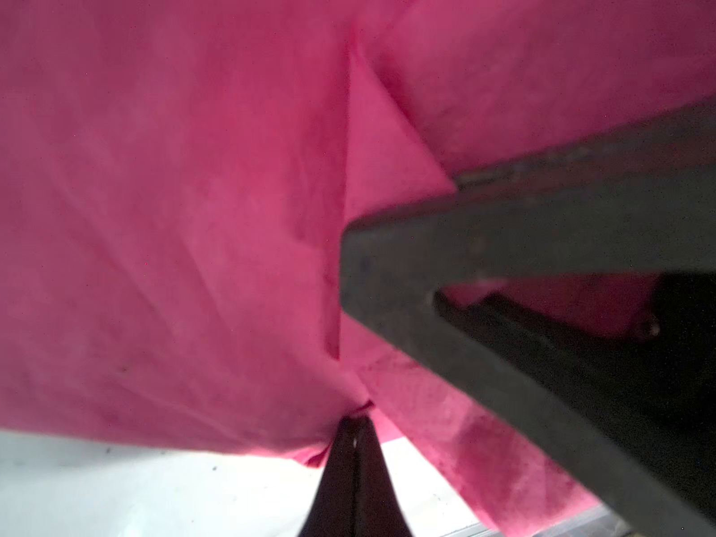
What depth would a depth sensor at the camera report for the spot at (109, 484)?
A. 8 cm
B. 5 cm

A.

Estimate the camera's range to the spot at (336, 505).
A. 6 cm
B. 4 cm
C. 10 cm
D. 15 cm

A.

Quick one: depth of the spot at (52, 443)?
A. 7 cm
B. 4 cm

A.

